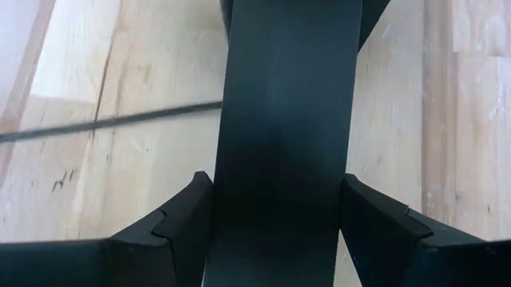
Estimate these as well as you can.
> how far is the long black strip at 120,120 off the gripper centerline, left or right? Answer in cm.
9.3 cm left
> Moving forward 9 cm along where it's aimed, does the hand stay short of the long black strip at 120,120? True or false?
false
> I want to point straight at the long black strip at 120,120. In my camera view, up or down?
up
